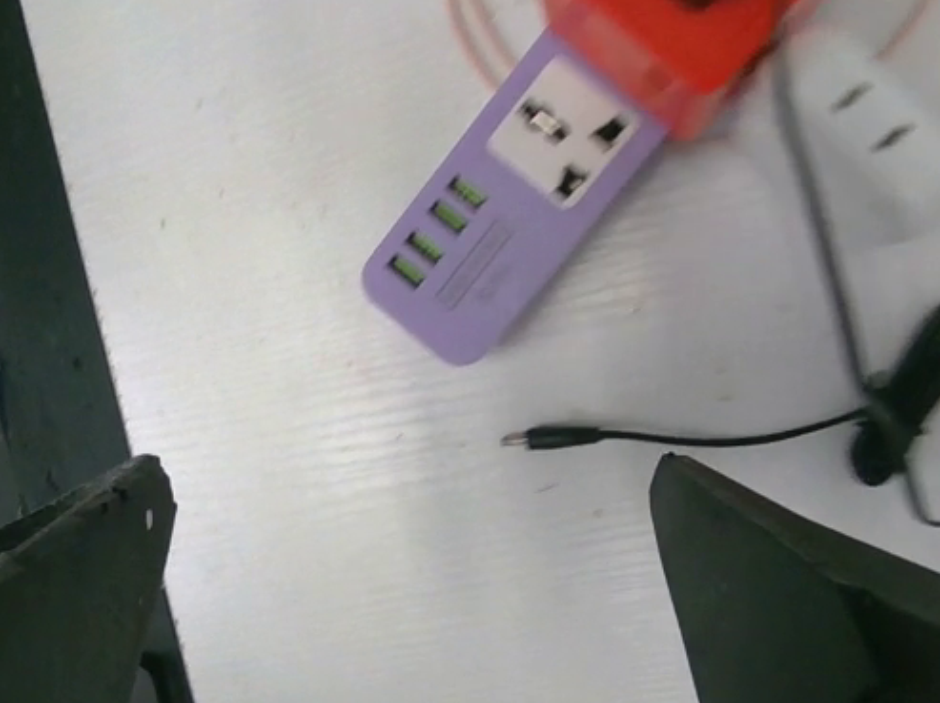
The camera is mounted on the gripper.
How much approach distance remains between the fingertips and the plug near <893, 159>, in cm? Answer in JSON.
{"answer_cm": 7.2}

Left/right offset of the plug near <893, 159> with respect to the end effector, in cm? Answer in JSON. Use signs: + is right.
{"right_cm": 10.6}

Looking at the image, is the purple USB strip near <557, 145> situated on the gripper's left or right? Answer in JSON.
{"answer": "right"}

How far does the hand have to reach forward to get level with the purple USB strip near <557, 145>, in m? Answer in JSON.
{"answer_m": 0.132}

